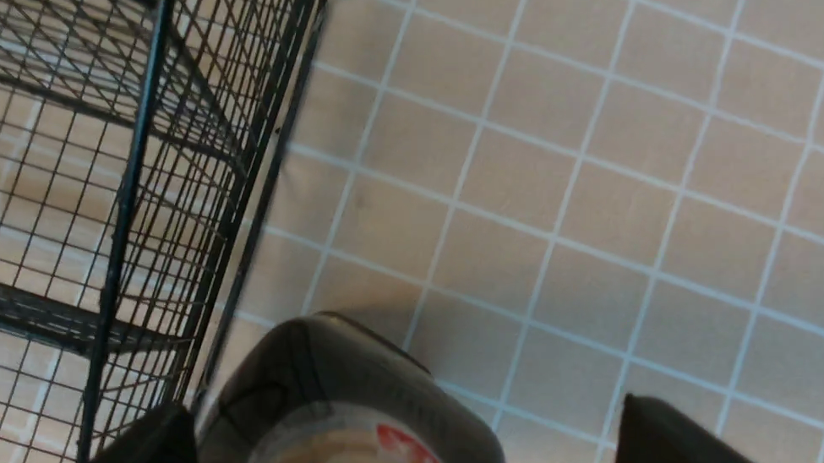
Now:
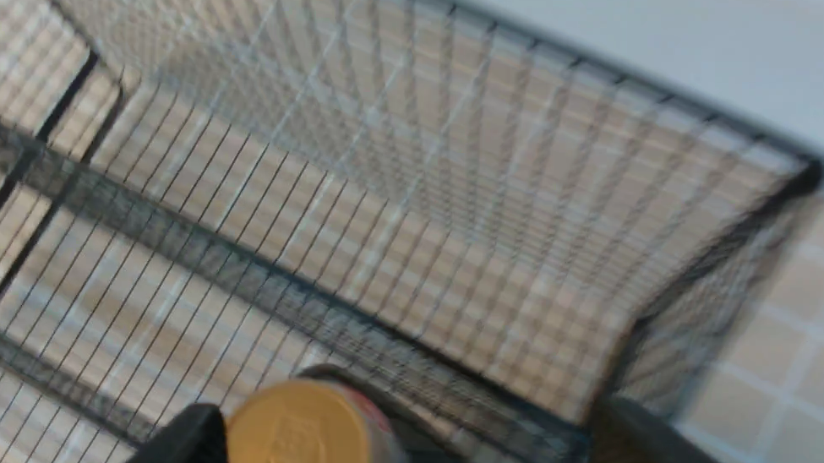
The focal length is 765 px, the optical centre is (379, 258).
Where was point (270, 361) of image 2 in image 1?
out of view
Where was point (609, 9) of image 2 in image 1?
out of view
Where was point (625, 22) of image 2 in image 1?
out of view
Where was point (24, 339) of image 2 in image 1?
out of view
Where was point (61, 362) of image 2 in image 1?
out of view
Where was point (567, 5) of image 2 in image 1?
out of view
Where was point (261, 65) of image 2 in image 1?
out of view
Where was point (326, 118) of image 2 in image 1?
out of view
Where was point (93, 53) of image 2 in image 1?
out of view
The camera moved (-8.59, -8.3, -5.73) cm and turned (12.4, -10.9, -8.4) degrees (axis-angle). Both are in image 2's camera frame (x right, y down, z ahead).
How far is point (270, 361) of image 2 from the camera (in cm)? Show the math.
Match in image 1: out of view, so can't triangulate
Depth: about 45.5 cm
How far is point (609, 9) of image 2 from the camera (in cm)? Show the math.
Match in image 1: out of view, so can't triangulate
Depth: about 39.2 cm
